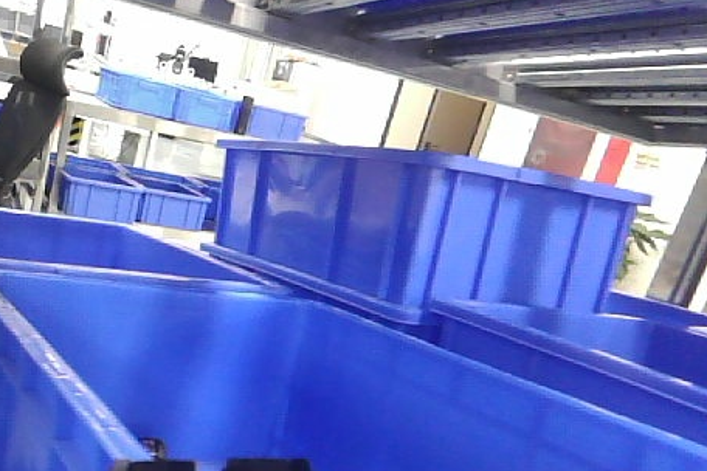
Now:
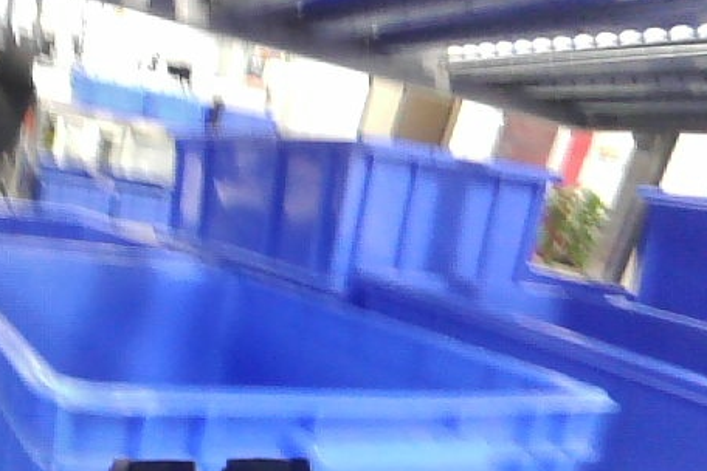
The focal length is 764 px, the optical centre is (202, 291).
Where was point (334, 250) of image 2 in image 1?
[409, 277]
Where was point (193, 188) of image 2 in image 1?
[242, 201]
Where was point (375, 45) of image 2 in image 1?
[440, 54]
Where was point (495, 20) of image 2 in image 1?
[582, 31]
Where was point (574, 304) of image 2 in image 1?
[660, 338]
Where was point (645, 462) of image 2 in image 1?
out of view
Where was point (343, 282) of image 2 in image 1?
[419, 315]
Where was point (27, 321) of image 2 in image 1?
[84, 359]
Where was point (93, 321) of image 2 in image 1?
[155, 358]
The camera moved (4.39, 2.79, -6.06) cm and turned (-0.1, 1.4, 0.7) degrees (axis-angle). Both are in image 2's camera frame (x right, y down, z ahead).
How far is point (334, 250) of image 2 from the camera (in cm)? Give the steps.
Match in image 1: (409, 277)
Lens distortion: small
Corrected for the turn = (409, 277) rotated by (0.1, -1.4, -0.7) degrees = (389, 273)
Parallax in x = 389 − 334 = 55 px
Pixels from centre = 389 − 202 = 187 px
Depth = (focal length × move right − pixels from centre × move ahead) / parallax = (764 × 4.39 − 187 × (-6.06)) / 55 = (3353.96 − (-1133.22)) / 55 = 4487.18 / 55 = 81.6 cm
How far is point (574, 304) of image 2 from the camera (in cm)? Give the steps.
Match in image 1: (660, 338)
Lens distortion: too large to triangulate
Depth ≈ 95.7 cm
